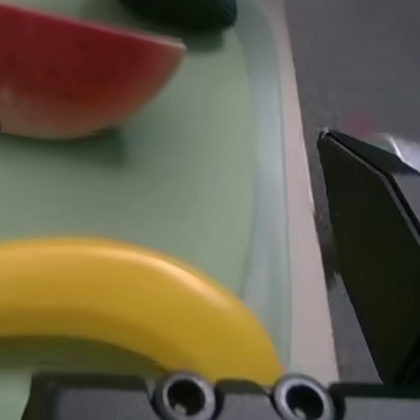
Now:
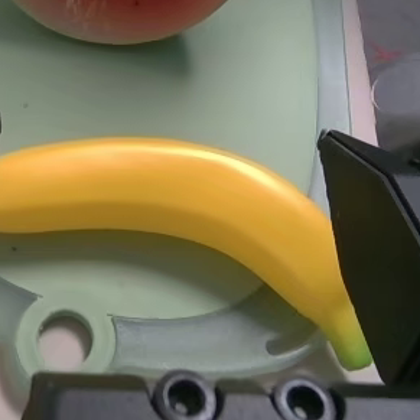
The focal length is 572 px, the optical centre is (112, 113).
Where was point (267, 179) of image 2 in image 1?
[191, 280]
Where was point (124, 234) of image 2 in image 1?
[50, 340]
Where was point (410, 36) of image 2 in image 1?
[383, 104]
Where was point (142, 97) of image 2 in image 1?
[77, 191]
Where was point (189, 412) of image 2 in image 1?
on the gripper
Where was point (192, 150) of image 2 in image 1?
[115, 252]
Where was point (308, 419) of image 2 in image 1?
on the gripper
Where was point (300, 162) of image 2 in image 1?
[236, 255]
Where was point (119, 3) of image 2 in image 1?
[51, 99]
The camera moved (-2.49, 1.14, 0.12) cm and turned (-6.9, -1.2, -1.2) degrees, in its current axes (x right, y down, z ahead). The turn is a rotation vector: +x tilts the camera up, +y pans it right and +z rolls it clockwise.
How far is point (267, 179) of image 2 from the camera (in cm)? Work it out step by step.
Same point in image 1: (191, 280)
Lens distortion: small
Corrected for the turn = (191, 280) rotated by (6.9, 1.2, 1.2) degrees = (198, 210)
Disparity in x = 198 - 267 = -69 px
Pixels from centre = 198 - 112 = 86 px
Depth = (focal length * move right - pixels from centre * move ahead) / disparity = (572 * (-2.49) - 86 * 0.12) / (-69) = (-1424.28 - 10.32) / (-69) = -1434.6 / (-69) = 20.8 cm
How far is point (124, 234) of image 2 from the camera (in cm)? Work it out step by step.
Same point in image 1: (50, 340)
Lens distortion: small
Corrected for the turn = (50, 340) rotated by (6.9, 1.2, 1.2) degrees = (60, 262)
Disparity in x = 60 - 124 = -64 px
Pixels from centre = 60 - 112 = -52 px
Depth = (focal length * move right - pixels from centre * move ahead) / disparity = (572 * (-2.49) - (-52) * 0.12) / (-64) = (-1424.28 - (-6.24)) / (-64) = -1418.04 / (-64) = 22.2 cm
